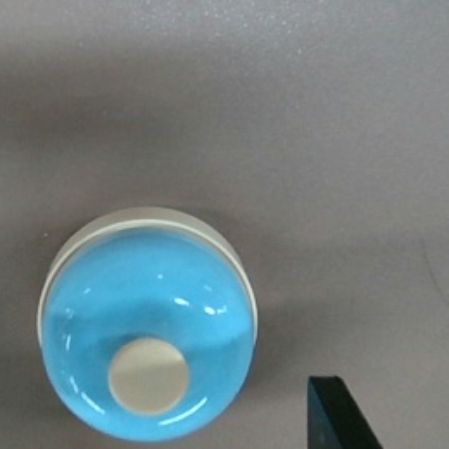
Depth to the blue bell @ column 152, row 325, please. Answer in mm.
I'd say 170 mm.
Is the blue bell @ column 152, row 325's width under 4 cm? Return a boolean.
False
